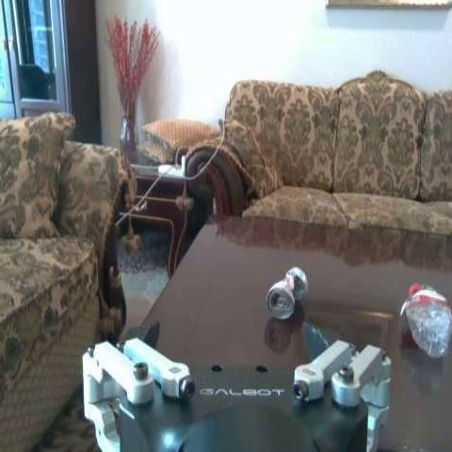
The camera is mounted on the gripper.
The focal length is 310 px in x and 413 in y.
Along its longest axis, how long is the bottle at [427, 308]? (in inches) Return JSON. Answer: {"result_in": 5.6}
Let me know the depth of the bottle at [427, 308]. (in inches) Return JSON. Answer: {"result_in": 21.5}
